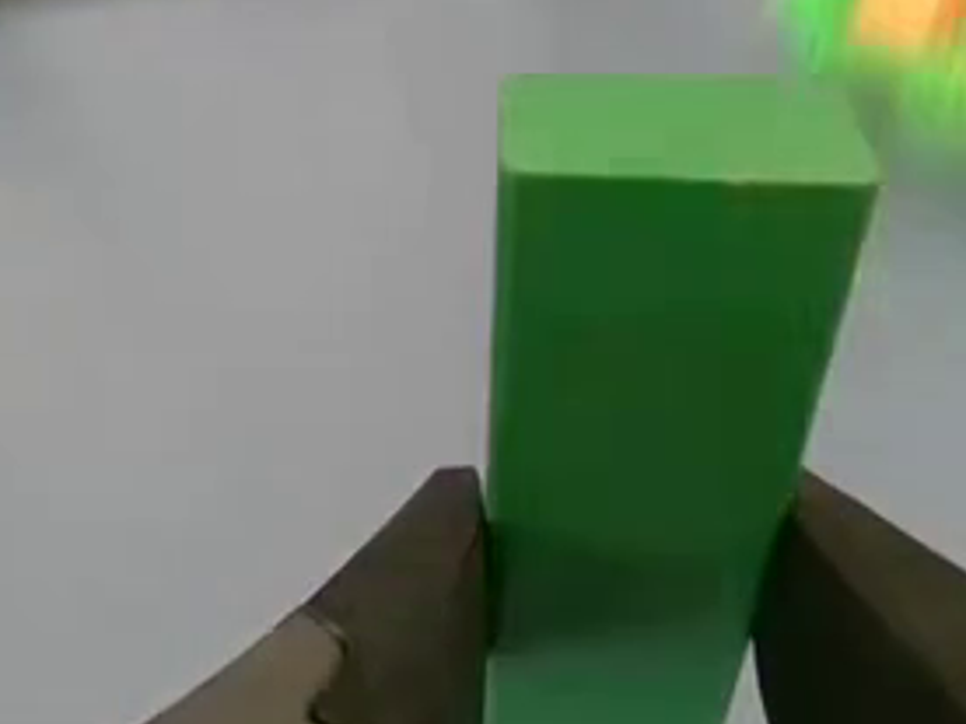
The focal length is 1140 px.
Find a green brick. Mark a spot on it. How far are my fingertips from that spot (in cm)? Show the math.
Where the fingertips would meet: pixel (614, 513), depth ≈ 10.9 cm
Green brick: pixel (673, 348), depth ≈ 8.0 cm
Forward = object depth - fingertip depth = 8.0 - 10.9 = -2.9 cm
Right of the fingertips ≈ 0.1 cm
Down from the fingertips ≈ -1.7 cm
Straight-line distance = sqrt(forward^2 + right^2 + down^2) = sqrt((-2.9)^2 + 0.1^2 + (-1.7)^2) = 3.4 cm
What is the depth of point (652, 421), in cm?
8.4
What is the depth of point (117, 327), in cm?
39.6
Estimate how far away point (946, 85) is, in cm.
37.5
